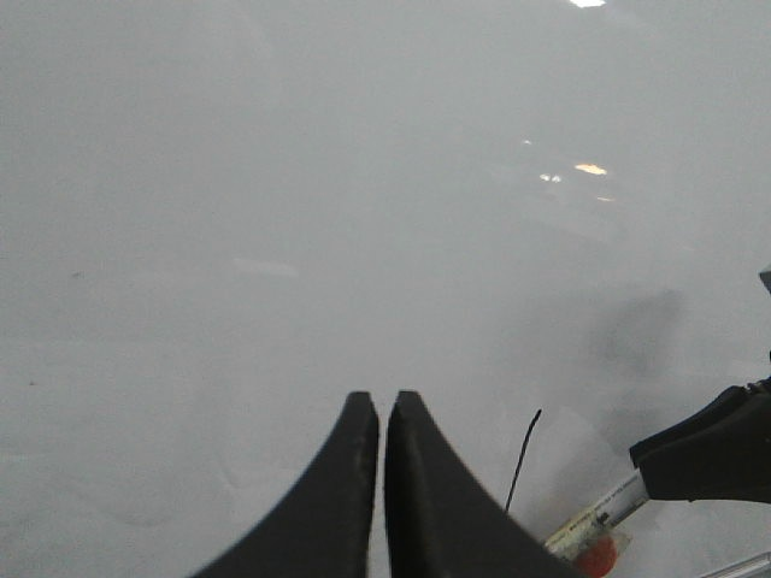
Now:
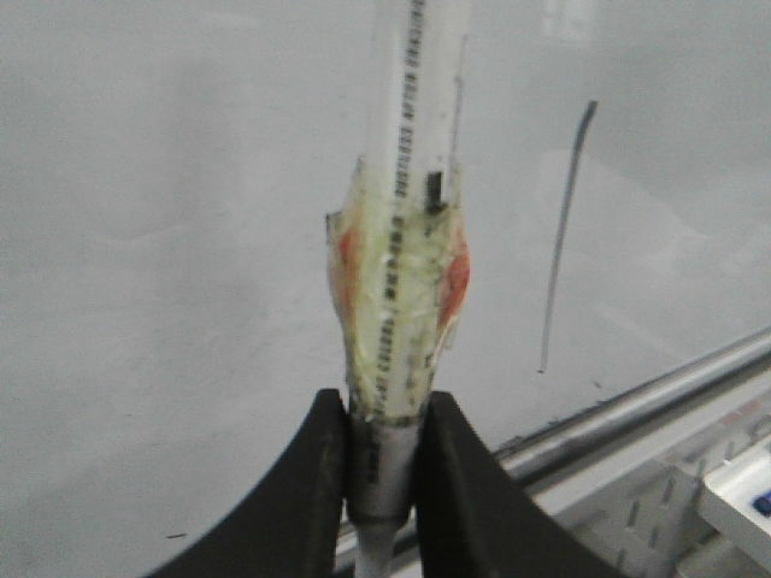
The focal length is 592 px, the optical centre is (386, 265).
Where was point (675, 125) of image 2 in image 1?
[585, 423]
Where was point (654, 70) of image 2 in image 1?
[570, 389]
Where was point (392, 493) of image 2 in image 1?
moved
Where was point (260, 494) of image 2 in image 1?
on the gripper
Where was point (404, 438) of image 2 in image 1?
out of view
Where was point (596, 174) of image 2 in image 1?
[529, 455]
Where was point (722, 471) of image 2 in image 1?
out of view
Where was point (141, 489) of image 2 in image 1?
out of view
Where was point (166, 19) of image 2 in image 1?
[292, 370]
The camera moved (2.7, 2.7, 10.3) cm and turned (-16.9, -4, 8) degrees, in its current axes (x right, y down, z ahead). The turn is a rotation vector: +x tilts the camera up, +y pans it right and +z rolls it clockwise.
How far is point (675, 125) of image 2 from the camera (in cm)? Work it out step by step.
In image 1: (585, 423)
Lens distortion: small
With the camera's turn undone = (585, 423) rotated by (16.9, 4, -8) degrees = (634, 215)
Disparity in y = 215 - 125 = 90 px
Pixels from centre = 215 - 265 = -50 px
Depth = (focal length × move down - pixels from centre × move ahead) / disparity = (592 × 2.7 - (-50) × 10.3) / 90 = (1598.4 - (-515)) / 90 = 2113.4 / 90 = 23.5 cm
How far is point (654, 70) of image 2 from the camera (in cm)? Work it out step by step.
In image 1: (570, 389)
Lens distortion: small
With the camera's turn undone = (570, 389) rotated by (16.9, 4, -8) degrees = (618, 184)
Disparity in y = 184 - 70 = 114 px
Pixels from centre = 184 - 265 = -81 px
Depth = (focal length × move down - pixels from centre × move ahead) / disparity = (592 × 2.7 - (-81) × 10.3) / 114 = (1598.4 - (-834.3)) / 114 = 2432.7 / 114 = 21.3 cm
